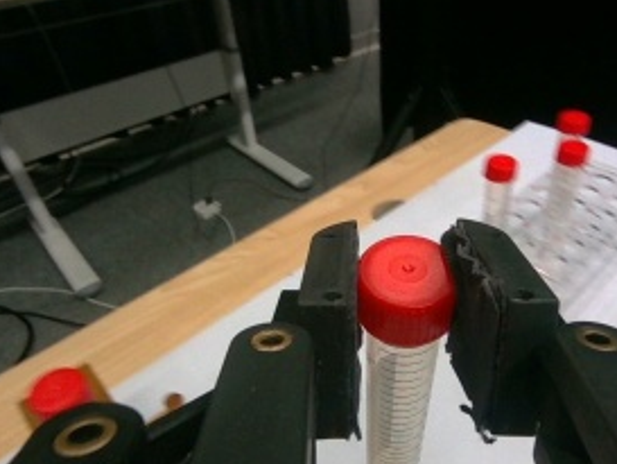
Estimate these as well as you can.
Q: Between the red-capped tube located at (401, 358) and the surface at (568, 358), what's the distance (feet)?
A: 0.1 feet
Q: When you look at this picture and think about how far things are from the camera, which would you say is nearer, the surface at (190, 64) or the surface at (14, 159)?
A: Looks like the surface at (14, 159).
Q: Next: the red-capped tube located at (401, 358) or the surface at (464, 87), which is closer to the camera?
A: I'd say the red-capped tube located at (401, 358).
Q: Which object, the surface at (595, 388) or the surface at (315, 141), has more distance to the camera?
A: The surface at (315, 141) is farther.
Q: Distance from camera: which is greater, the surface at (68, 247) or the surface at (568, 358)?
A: The surface at (68, 247), it's more distant.
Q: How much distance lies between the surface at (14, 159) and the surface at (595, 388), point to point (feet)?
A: ~5.4 feet
